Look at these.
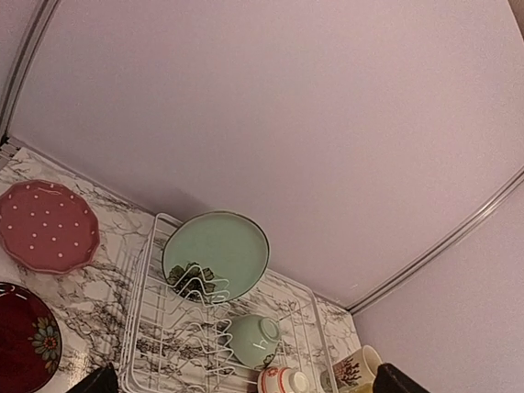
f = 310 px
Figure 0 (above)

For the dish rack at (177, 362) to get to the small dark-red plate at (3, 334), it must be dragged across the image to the left.
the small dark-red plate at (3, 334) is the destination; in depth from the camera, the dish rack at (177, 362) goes closer
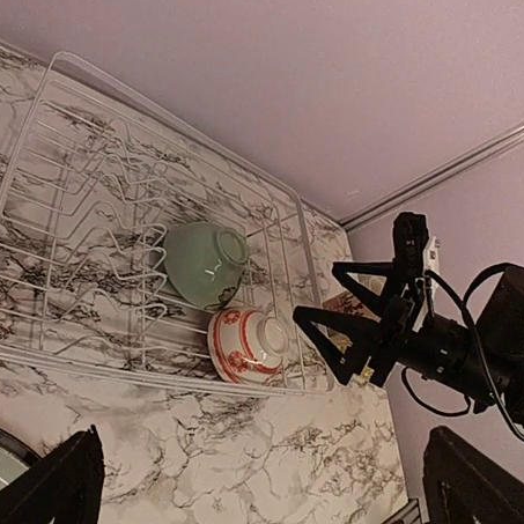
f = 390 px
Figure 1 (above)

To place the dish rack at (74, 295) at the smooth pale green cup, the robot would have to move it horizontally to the right in the image.
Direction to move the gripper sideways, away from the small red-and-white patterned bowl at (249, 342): right.
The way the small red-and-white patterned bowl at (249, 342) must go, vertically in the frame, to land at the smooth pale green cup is up.
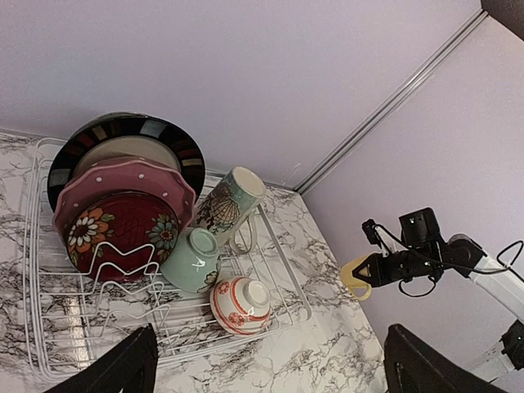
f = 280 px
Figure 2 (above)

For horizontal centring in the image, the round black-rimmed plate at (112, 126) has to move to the right.
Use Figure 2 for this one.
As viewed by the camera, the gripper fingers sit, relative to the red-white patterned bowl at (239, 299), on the right.
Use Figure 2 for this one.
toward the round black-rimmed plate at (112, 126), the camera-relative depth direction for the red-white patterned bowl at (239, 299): closer
